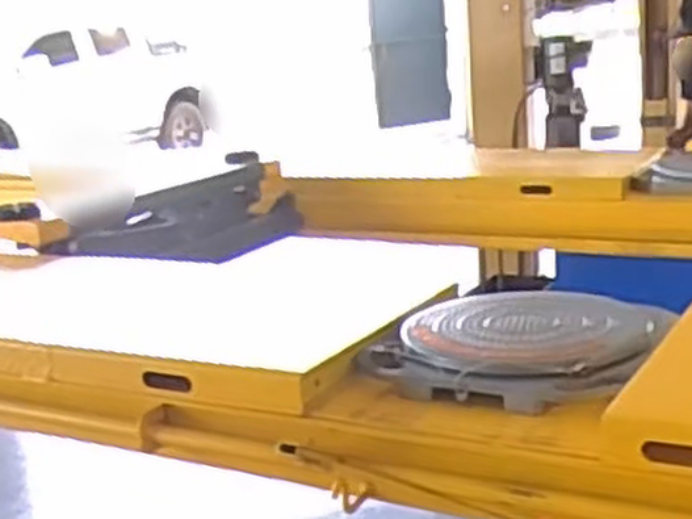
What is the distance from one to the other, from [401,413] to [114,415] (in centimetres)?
45.2

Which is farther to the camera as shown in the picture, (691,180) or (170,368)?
(691,180)

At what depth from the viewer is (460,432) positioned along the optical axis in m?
1.216

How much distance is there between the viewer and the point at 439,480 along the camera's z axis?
4.018ft

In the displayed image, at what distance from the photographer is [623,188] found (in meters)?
2.516

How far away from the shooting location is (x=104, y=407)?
1.491 m

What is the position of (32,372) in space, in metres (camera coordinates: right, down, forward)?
(-0.468, 0.168, 1.523)

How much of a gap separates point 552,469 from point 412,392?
9.87 inches

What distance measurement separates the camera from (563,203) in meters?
2.629

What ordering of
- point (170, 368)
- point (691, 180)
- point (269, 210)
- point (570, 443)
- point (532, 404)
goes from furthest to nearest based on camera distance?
1. point (269, 210)
2. point (691, 180)
3. point (170, 368)
4. point (532, 404)
5. point (570, 443)

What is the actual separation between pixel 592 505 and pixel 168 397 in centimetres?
61.0

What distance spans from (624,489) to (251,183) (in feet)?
6.110

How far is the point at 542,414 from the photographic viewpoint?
122.1 centimetres

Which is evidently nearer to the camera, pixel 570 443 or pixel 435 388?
pixel 570 443

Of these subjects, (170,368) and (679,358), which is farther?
(170,368)

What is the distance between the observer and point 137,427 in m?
1.469

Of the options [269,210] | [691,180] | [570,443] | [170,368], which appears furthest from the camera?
[269,210]

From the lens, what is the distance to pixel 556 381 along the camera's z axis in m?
1.277

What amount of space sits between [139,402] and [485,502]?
1.751 feet

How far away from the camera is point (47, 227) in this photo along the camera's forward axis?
2231mm

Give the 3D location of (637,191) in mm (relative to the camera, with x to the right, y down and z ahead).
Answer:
(729, -171, 2580)

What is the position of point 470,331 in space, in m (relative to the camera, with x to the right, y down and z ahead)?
(0.171, 0.099, 1.414)

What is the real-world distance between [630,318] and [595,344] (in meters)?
0.107
